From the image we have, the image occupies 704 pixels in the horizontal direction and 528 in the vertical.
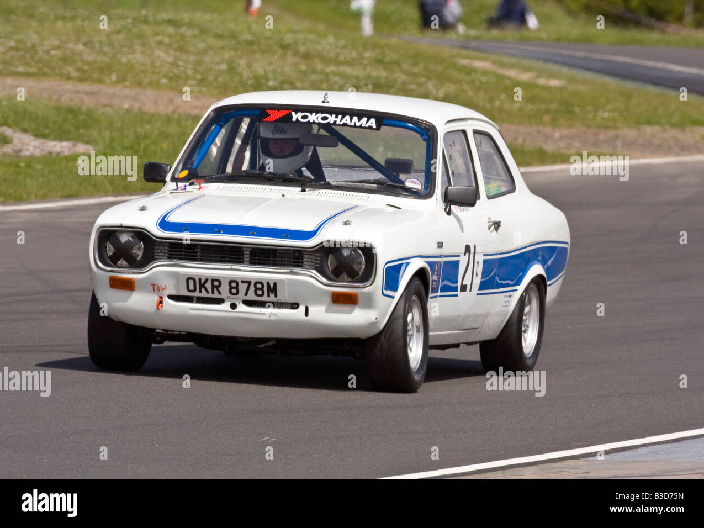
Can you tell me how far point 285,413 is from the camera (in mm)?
8133

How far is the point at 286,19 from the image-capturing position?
6131cm

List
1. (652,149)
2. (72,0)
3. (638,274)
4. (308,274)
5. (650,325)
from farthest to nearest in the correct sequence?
1. (72,0)
2. (652,149)
3. (638,274)
4. (650,325)
5. (308,274)

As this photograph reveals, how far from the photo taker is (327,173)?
963 cm

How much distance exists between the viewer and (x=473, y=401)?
8.95 m

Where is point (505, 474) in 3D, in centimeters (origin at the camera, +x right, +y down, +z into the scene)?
(70, 96, 684)

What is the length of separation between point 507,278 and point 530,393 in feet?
3.24

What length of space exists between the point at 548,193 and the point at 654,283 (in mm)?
7331

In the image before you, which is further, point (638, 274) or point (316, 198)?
point (638, 274)

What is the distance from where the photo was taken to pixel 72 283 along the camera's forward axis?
541 inches

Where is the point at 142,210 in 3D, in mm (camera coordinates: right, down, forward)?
(-1228, -312, 8829)

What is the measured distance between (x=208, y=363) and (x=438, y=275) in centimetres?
183

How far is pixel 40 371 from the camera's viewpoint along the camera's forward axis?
9251mm

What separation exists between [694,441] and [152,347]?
14.6 ft

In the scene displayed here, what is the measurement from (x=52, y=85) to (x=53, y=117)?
4.73 m

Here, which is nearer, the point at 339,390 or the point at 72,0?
the point at 339,390

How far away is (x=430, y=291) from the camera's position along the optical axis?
29.8ft

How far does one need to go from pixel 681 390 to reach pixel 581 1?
2675 inches

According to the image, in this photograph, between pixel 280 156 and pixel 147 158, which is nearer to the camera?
pixel 280 156

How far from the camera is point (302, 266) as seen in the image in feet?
27.7

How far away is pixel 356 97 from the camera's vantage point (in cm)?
1009
